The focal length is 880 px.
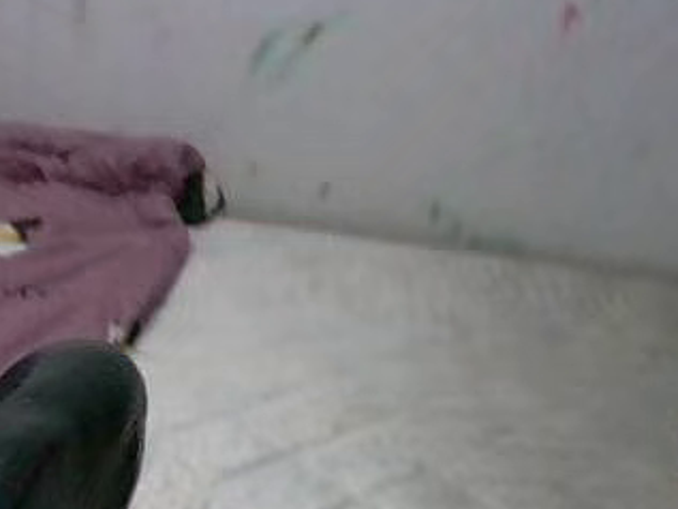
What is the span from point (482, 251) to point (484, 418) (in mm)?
571

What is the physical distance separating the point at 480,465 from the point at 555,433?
12.4 centimetres

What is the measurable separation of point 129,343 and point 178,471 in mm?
253

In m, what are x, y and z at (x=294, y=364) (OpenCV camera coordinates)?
(-0.052, 0.128, 0.994)

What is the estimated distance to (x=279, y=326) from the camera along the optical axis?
1087mm

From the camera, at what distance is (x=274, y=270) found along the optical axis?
125.6 centimetres

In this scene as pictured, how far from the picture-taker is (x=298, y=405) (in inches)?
35.90

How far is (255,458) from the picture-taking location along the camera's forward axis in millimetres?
808

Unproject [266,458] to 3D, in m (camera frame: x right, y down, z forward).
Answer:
(-0.069, 0.194, 0.810)

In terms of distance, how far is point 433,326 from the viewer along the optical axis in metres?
1.153

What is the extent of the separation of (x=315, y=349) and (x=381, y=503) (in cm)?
29.9

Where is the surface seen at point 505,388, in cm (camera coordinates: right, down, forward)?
(19.7, 15.9, 101.2)

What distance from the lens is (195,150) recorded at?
1331 mm

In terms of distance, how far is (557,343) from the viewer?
3.793ft

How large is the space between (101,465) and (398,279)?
121.5 centimetres

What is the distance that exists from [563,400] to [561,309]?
301mm

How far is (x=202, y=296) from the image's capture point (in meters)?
1.141

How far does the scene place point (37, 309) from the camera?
3.204ft
